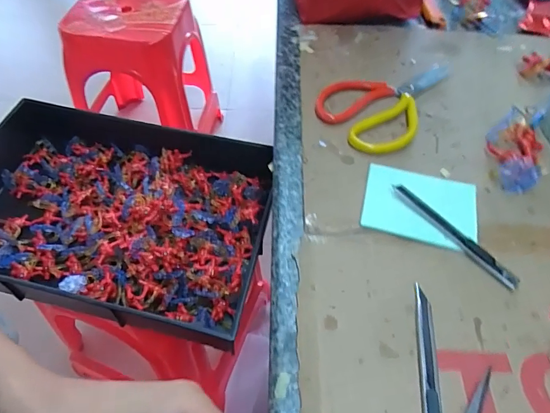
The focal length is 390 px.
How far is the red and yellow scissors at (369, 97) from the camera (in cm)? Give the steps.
Edge pixels: (317, 96), (447, 76)
Physical size across the view: about 14.9 cm
Apparent size = sqrt((447 - 317)^2 + (96 - 76)^2) = 132 px
Distance from the camera = focal length * physical size / apparent size = 390 * 14.9 / 132 = 44.0 cm
